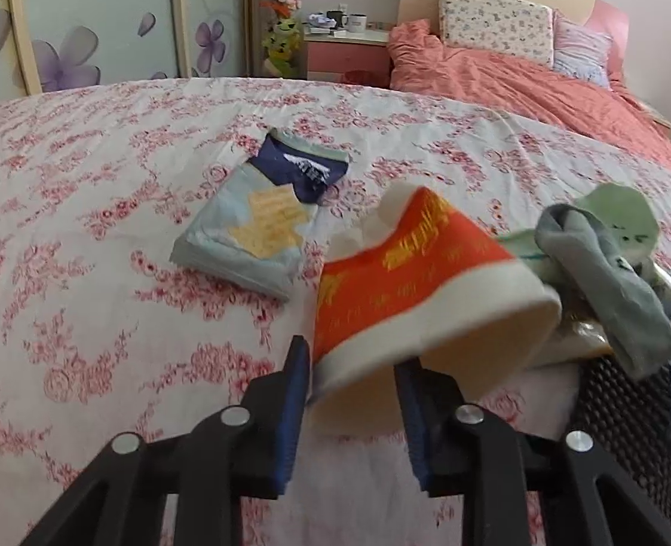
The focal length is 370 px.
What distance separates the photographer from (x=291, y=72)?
6.289ft

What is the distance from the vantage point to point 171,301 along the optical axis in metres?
0.168

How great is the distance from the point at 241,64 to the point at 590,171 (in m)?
2.187

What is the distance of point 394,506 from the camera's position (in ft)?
0.372

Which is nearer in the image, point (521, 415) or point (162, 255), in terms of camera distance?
point (521, 415)

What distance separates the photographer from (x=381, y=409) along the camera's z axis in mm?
122

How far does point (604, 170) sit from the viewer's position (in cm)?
29.1

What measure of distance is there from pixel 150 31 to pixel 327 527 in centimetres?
150.2

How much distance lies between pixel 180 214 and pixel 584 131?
1.396m

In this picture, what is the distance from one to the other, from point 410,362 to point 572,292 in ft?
0.299

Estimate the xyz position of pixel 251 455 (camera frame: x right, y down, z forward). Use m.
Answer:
(-0.018, 0.038, 0.069)

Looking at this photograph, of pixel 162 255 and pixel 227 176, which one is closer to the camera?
pixel 162 255

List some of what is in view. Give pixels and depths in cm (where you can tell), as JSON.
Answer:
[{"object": "grey sock", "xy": [606, 281], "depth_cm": 10.0}, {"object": "black mesh mat", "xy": [647, 425]}, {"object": "pale green sock", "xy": [624, 216], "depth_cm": 16.7}, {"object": "orange-and-white paper cup", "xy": [414, 281], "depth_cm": 11.2}, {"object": "rose-print cloth", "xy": [26, 258]}]

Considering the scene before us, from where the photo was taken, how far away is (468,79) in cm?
120.7

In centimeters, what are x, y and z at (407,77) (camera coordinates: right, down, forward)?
(26.0, -72.2, 120.8)

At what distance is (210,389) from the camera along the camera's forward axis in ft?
0.462

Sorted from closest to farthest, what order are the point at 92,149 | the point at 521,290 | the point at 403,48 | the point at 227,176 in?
the point at 521,290, the point at 227,176, the point at 92,149, the point at 403,48

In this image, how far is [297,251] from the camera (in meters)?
0.179
